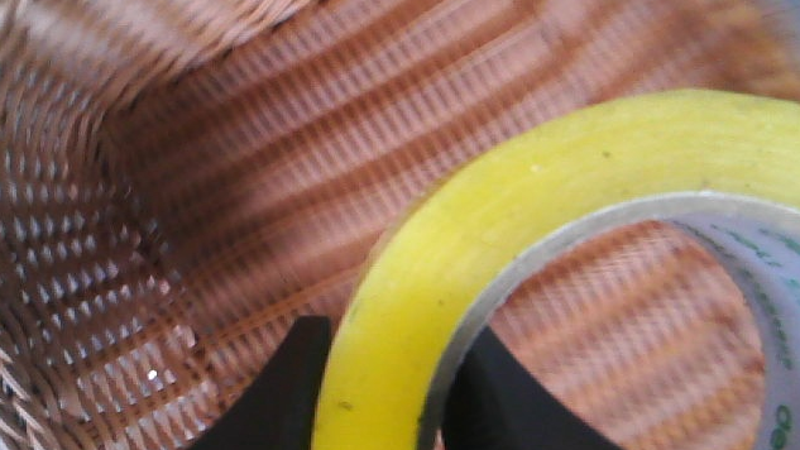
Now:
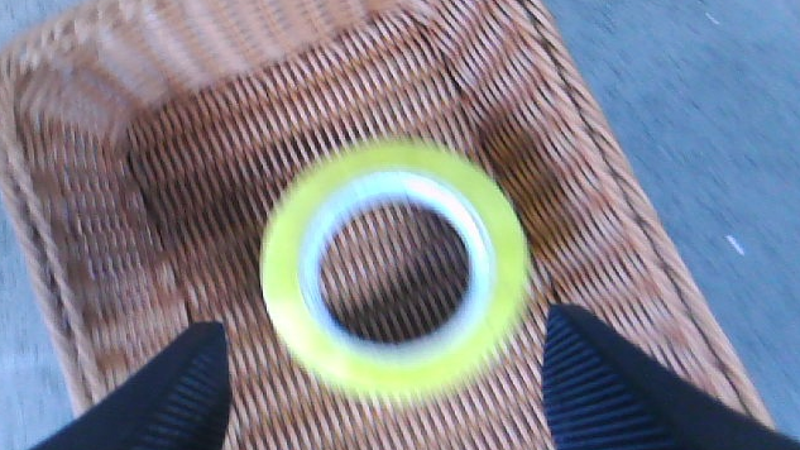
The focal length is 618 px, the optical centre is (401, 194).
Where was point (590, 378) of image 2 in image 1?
on the gripper
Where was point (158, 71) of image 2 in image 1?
[124, 51]
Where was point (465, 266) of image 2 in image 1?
hidden
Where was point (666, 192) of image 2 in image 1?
out of view
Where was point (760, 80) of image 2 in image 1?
out of view
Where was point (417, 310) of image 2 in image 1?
hidden
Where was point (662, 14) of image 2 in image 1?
out of view
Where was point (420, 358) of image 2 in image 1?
out of view
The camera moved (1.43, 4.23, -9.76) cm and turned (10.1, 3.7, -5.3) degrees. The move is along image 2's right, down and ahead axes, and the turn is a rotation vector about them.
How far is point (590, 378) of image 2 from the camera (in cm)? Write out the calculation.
Same point in image 1: it moves with the camera, so can't triangulate
Estimated depth ≈ 9.9 cm
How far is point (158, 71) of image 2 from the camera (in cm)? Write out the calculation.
Same point in image 1: (124, 51)
Lens distortion: small
Without the rotation = (124, 51) rotated by (-10.1, -3.7, 5.3) degrees = (93, 133)
Parallax in x = 93 − 158 = -65 px
Pixels from centre = 93 − 401 = -308 px
Depth = (focal length × move right − pixels from centre × move ahead) / parallax = (618 × 1.43 − (-308) × (-9.76)) / (-65) = (883.74 − 3006.08) / (-65) = -2122.34 / (-65) = 32.7 cm
